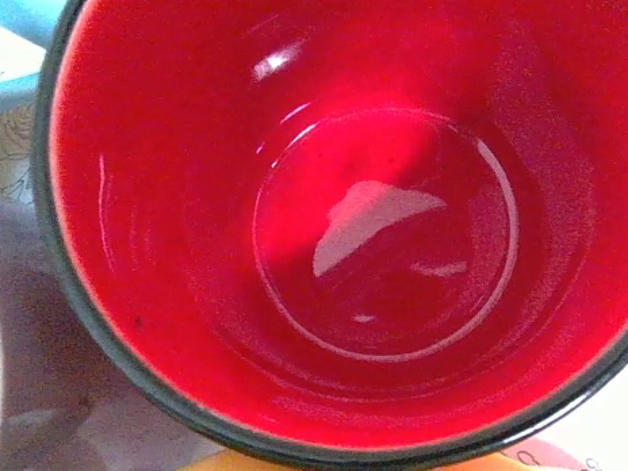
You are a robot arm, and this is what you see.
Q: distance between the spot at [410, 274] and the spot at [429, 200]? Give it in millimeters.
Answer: Just about 18 mm.
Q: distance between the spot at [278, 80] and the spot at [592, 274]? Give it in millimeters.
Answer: Just about 74 mm.
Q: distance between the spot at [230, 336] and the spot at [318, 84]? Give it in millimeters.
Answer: Just about 59 mm.
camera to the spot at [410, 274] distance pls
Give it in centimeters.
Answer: 12 cm.
